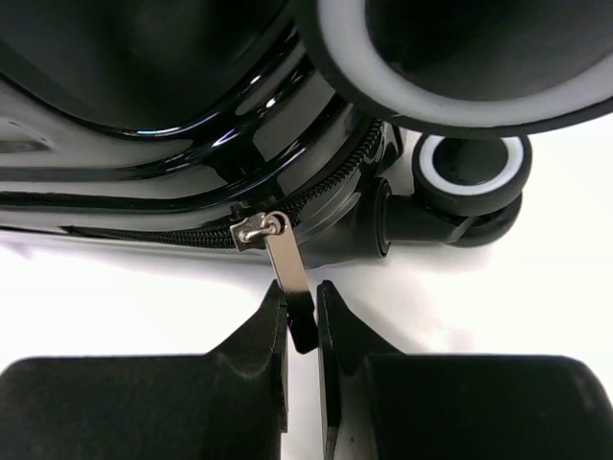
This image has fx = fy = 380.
(1) hey which is further back, the surface at x=534, y=413 or the surface at x=558, y=310
Solution: The surface at x=558, y=310.
(2) Distance of the surface at x=77, y=342 from the lens (cm)?
Solution: 28.0 centimeters.
(3) In terms of distance from the camera, does the surface at x=483, y=306 exceed the surface at x=303, y=323?
Solution: Yes.
(4) Could you check if the surface at x=110, y=391 is closer to the camera than 4.5 centimeters?
Solution: Yes.
(5) Tell me the distance between the camera and the surface at x=398, y=324. I need it in cm.
Solution: 20.3 centimeters.
